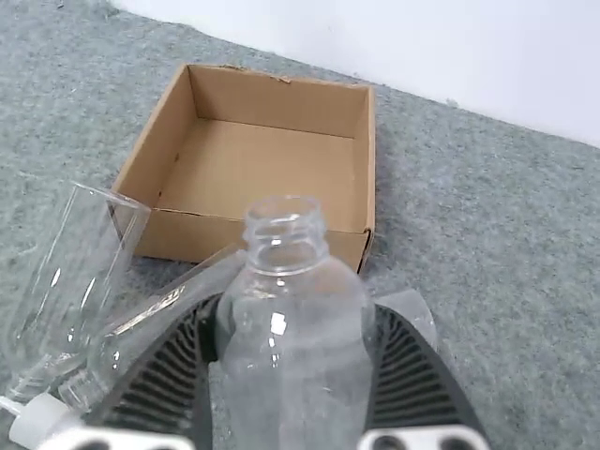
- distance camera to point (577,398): 25 cm.
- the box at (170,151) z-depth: 33 cm.
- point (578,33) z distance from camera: 35 cm.
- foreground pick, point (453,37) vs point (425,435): Point (425,435).
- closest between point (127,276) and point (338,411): Point (338,411).
